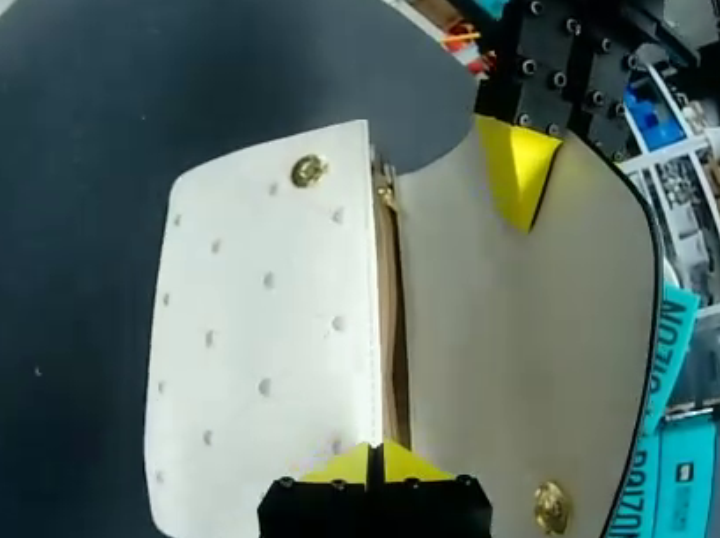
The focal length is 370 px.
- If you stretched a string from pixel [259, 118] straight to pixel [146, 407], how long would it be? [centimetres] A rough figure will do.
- 24 centimeters.
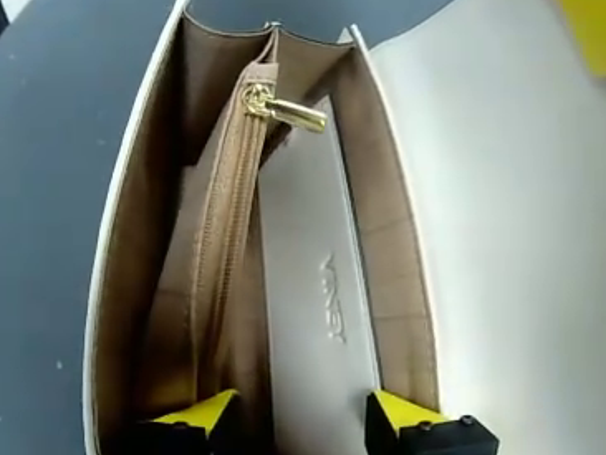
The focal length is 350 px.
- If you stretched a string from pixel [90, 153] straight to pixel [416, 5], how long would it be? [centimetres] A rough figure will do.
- 38 centimeters.
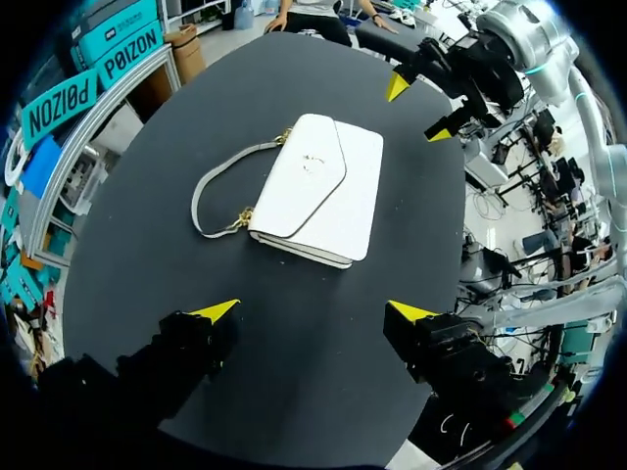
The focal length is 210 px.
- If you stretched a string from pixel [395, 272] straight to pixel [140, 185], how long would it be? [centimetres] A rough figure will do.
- 43 centimeters.
